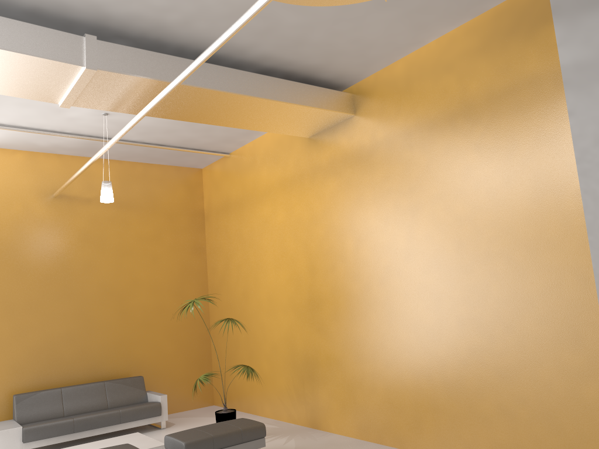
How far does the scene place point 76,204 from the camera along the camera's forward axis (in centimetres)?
869

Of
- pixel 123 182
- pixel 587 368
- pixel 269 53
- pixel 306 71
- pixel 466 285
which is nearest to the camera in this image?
pixel 587 368

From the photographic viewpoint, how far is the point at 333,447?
20.5ft

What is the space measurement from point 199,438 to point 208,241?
4.88 m

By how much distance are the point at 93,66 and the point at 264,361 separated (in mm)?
5221

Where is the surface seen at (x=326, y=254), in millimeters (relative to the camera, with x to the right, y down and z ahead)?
(365, 413, 7120)

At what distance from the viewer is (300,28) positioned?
5.27 meters

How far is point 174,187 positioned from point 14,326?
355 cm

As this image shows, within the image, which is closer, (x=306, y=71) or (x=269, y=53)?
(x=269, y=53)

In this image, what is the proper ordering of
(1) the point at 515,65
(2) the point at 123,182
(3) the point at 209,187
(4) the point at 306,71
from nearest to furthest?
1. (1) the point at 515,65
2. (4) the point at 306,71
3. (2) the point at 123,182
4. (3) the point at 209,187

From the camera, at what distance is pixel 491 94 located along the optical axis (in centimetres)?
515

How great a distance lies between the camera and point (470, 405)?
17.2ft

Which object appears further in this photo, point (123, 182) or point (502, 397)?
point (123, 182)

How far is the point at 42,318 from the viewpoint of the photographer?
811 cm

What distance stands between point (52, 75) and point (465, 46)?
4.10m

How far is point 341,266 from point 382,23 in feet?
10.1

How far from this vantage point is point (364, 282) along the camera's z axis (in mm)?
6512

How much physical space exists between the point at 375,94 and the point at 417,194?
1450 mm

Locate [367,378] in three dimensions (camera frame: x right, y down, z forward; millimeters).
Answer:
(837, 1909, 6424)

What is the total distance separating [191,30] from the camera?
5.16m

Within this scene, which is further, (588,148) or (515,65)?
(515,65)

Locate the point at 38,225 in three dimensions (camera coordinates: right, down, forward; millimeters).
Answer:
(-4166, 14, 8293)

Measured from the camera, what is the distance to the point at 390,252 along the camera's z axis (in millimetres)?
6170
